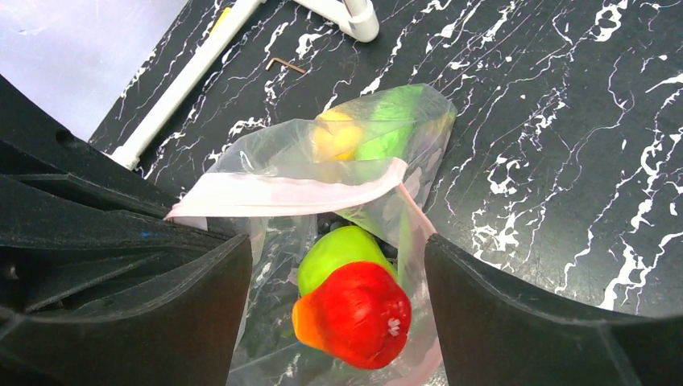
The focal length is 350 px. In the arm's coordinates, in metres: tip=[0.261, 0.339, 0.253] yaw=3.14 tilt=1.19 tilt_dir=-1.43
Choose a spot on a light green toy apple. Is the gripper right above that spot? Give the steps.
Light green toy apple: at (328, 253)
Where the gripper would land: (414, 275)
Error right in the image ≈ -0.047 m
Error up in the image ≈ 0.010 m
Image right, in the arm's axes = (cos(yaw), sin(yaw)) = (cos(3.14), sin(3.14)) = (-1.000, 0.002)
Image up, in the arm's axes = (-sin(yaw), cos(yaw)) = (-0.002, -1.000)
Move = error right × image right + error up × image up = -0.047 × (-1.000, 0.002) + 0.010 × (-0.002, -1.000) = (0.047, -0.010) m
Goal = tip + move = (0.261, 0.339) + (0.047, -0.010) = (0.308, 0.329) m
Length of the move = √(0.047² + (-0.010)²) = 0.048 m
Lined up (within 0.02 m)? 0.048 ≥ 0.02, so no
